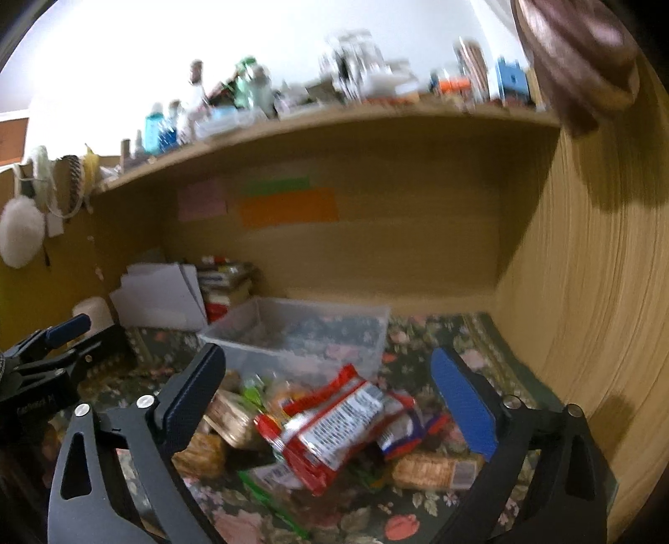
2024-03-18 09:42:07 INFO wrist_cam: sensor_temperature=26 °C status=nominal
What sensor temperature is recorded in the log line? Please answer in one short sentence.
The recorded sensor temperature is 26 °C.
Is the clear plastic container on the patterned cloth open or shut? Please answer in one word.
Open
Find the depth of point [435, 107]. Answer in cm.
19.9 centimeters.
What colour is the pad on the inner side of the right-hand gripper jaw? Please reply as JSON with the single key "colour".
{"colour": "blue"}
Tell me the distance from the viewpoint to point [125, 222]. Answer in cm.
44.4 centimeters.
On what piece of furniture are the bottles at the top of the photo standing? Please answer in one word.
Shelf
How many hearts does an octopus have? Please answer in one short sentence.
An octopus has three hearts.
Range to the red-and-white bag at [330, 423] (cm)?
18.1 centimeters.
